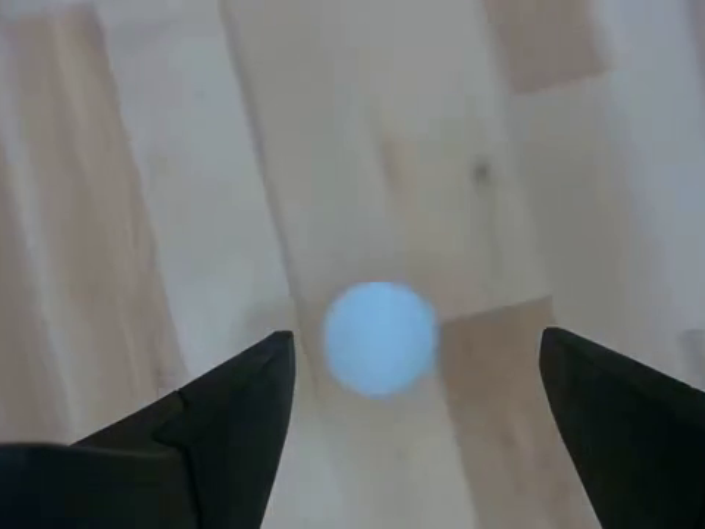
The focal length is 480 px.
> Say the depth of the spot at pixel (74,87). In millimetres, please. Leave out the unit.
179
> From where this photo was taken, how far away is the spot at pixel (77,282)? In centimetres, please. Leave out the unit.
17.6
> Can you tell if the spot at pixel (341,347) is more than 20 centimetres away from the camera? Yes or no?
No
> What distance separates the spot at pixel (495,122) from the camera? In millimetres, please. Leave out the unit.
174
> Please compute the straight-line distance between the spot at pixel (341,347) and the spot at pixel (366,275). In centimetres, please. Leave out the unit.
6.4
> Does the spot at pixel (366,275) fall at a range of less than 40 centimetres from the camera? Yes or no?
Yes
